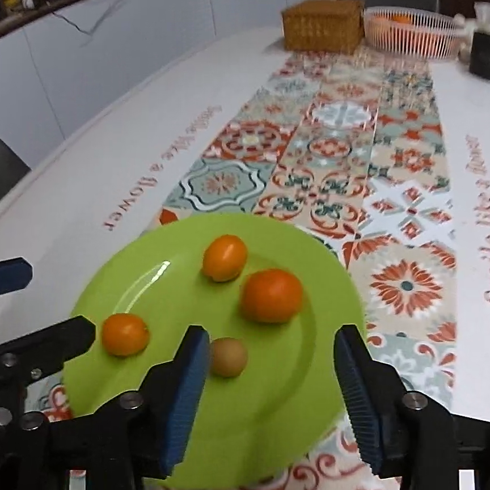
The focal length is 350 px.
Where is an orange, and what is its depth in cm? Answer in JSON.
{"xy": [271, 296], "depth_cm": 22.3}
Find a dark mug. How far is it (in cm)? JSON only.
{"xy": [488, 63], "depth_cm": 53.3}
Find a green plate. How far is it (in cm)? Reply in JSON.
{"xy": [261, 419], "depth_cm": 19.0}
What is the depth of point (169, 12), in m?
1.286
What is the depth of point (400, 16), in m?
0.674
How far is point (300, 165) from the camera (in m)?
0.379
